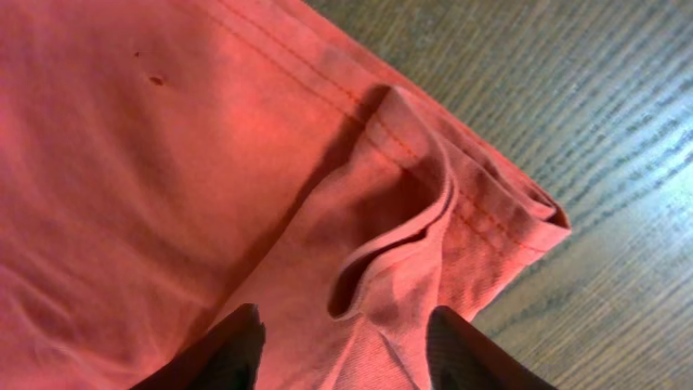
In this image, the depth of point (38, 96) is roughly 5.4 in.
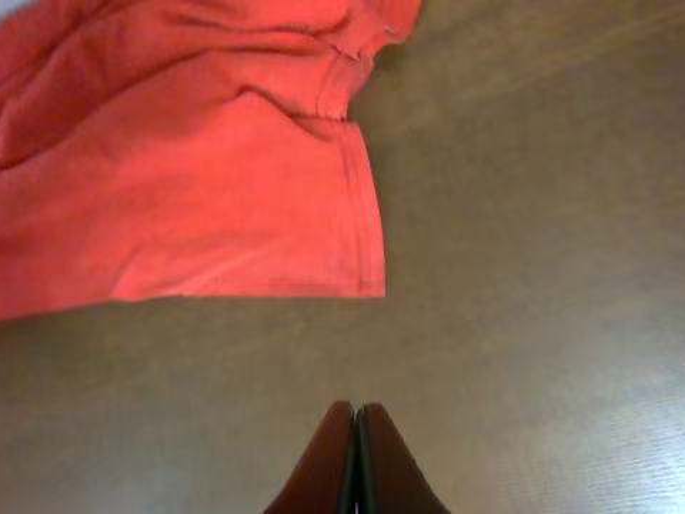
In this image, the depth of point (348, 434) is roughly 3.0 in.
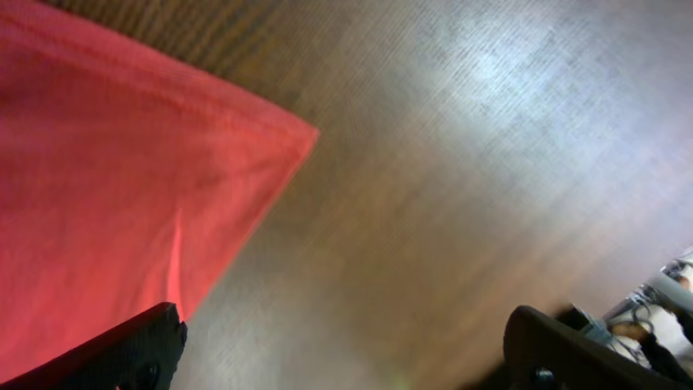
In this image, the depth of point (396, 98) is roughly 6.4 in.
